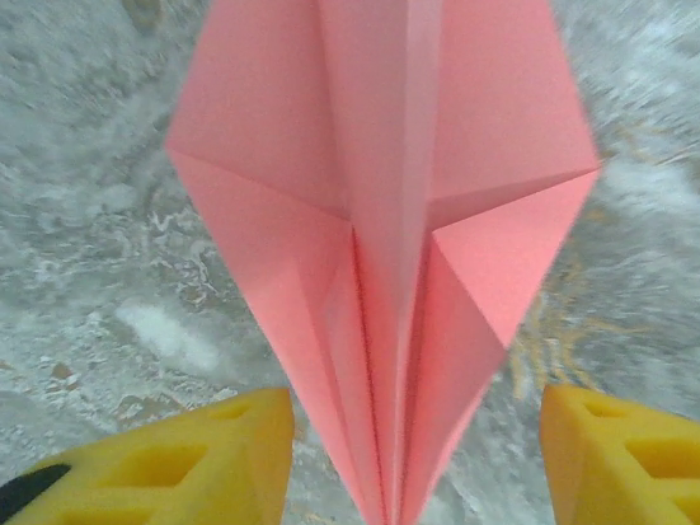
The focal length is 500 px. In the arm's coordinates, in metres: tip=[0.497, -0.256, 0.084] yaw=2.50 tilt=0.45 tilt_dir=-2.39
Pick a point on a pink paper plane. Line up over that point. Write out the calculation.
Pink paper plane: pixel (380, 146)
Where the gripper would land: (405, 373)
Gap right in the picture ≈ -0.006 m
Gap up in the picture ≈ 0.054 m
Picture right, in the arm's axes = (cos(yaw), sin(yaw)) = (cos(2.50), sin(2.50)) = (-0.801, 0.598)
Picture up, in the arm's axes = (-sin(yaw), cos(yaw)) = (-0.598, -0.801)
Move = gap right · picture right + gap up · picture up = -0.006 · (-0.801, 0.598) + 0.054 · (-0.598, -0.801) = (-0.027, -0.047) m
New position = tip + move = (0.497, -0.256) + (-0.027, -0.047) = (0.470, -0.303) m
Length of the move = √((-0.027)² + (-0.047)²) = 0.054 m
Lined up already (within 0.02 m)? 0.054 ≥ 0.02, so no
